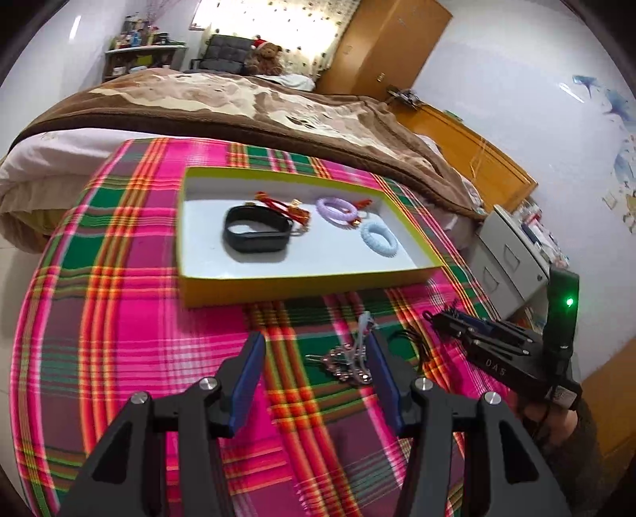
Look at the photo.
Question: Checking: how far is the plaid cloth at pixel [130, 317] from the shallow yellow-green box at pixel [302, 283]?
Answer: 0.129 metres.

Question: How far away does the point at [360, 445] sit from the point where this was shot?
Answer: 0.136 metres.

Question: Give the depth of the matte black wristband at pixel [258, 234] relative to the camera.
Answer: 0.201 metres.

Question: Quick one: depth of the point at [351, 449]?
Answer: 0.132 metres.

Question: Can you see whether the shallow yellow-green box at pixel [302, 283] or the point at [371, 237] is farther from the camera?
Answer: The point at [371, 237].

